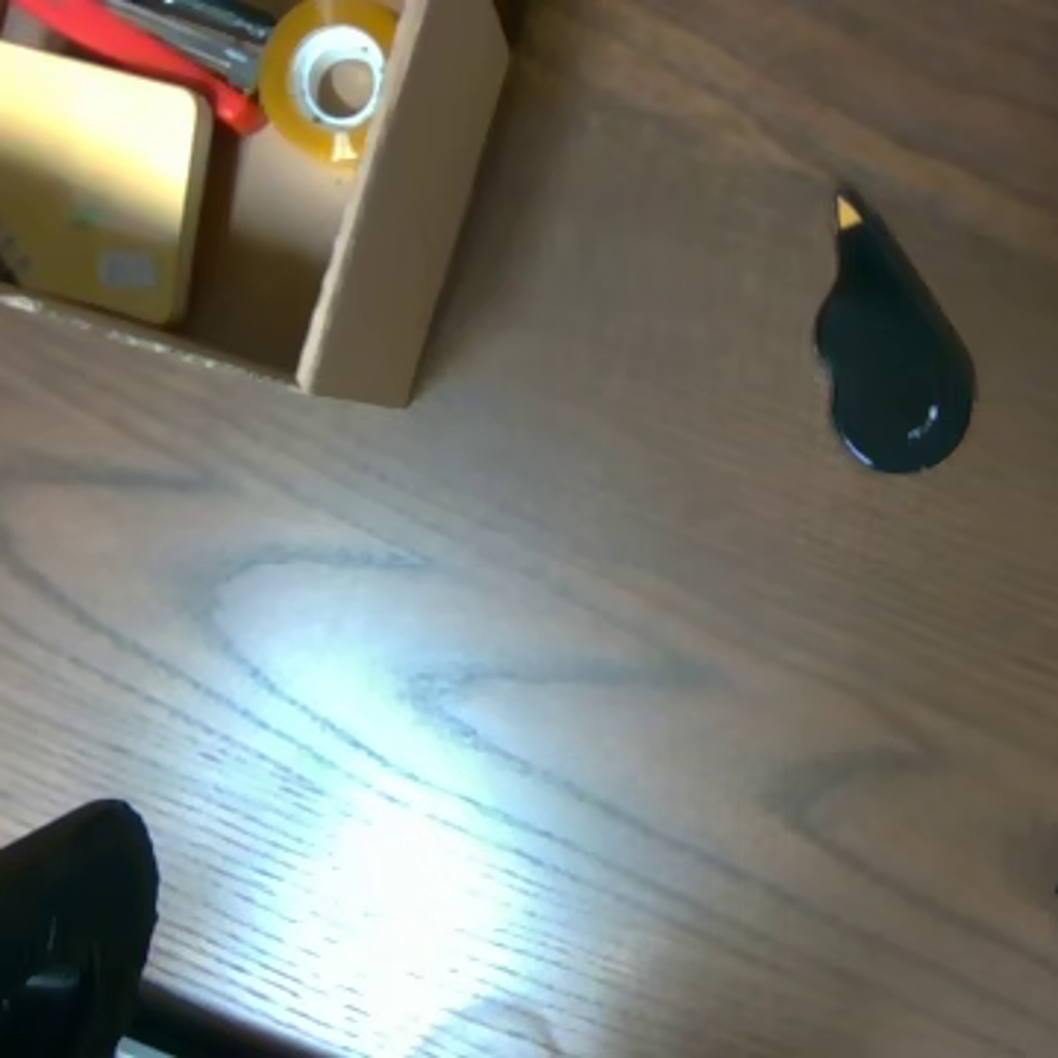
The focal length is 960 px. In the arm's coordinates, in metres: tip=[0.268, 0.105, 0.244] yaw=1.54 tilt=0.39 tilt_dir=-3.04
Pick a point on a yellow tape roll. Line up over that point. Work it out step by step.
Yellow tape roll: at (330, 60)
Spot straight below the gripper: (633, 591)
Error right in the image ≈ -0.107 m
Error up in the image ≈ 0.187 m
Image right, in the arm's axes = (cos(yaw), sin(yaw)) = (cos(1.54), sin(1.54)) = (0.031, 1.000)
Image up, in the arm's axes = (-sin(yaw), cos(yaw)) = (-1.000, 0.031)
Move = error right · image right + error up · image up = -0.107 · (0.031, 1.000) + 0.187 · (-1.000, 0.031) = (-0.190, -0.101) m
Goal = tip + move = (0.268, 0.105) + (-0.190, -0.101) = (0.078, 0.004) m
Length of the move = √((-0.190)² + (-0.101)²) = 0.215 m
Lined up before moving (within 0.02 m)? 0.215 ≥ 0.02, so no
